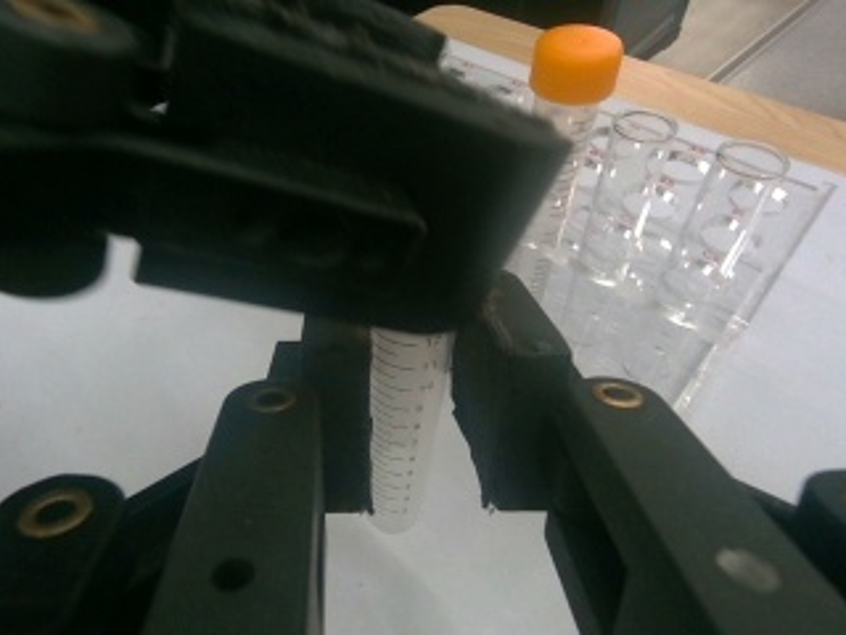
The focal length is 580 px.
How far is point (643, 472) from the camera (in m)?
0.070
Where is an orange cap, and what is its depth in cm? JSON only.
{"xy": [577, 48], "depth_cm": 13.4}
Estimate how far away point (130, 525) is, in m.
0.070
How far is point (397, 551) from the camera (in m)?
0.179
